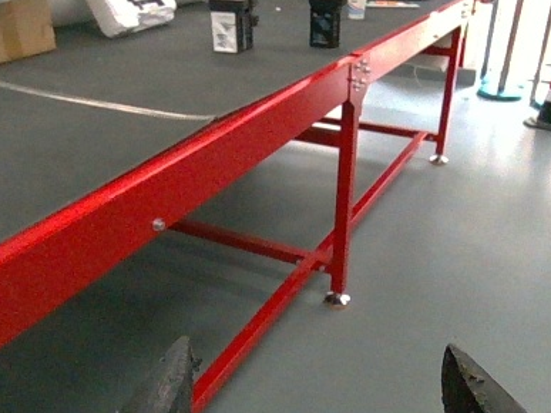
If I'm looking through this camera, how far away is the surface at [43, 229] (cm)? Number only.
65.2
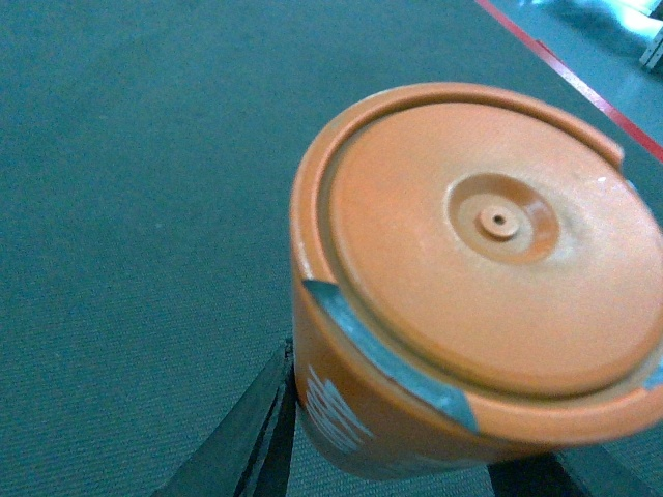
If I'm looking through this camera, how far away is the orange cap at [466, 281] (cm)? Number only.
5.7
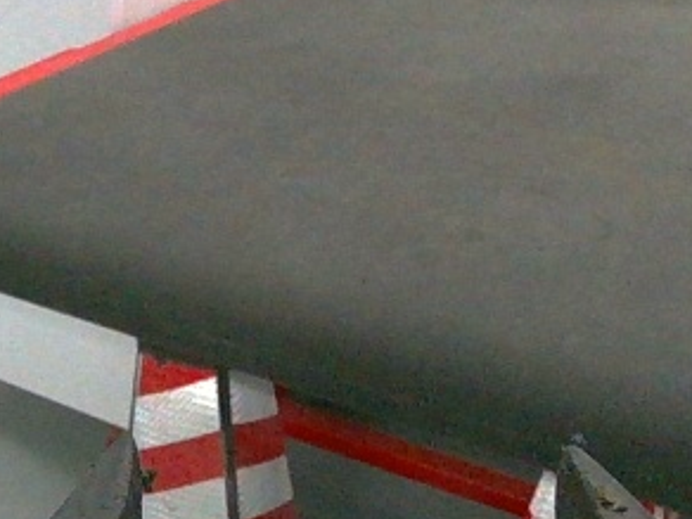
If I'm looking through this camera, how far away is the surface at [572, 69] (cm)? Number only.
105.5
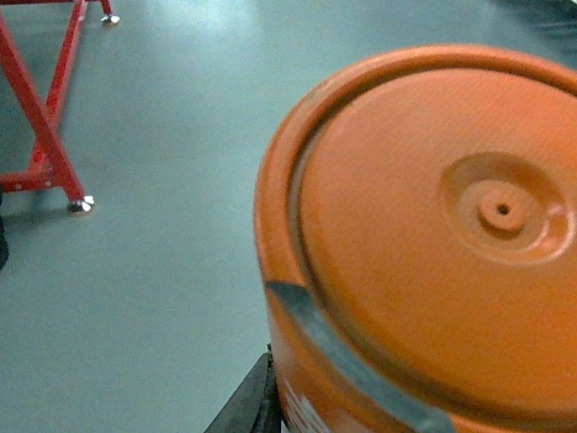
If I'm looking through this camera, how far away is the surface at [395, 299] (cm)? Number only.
6.2
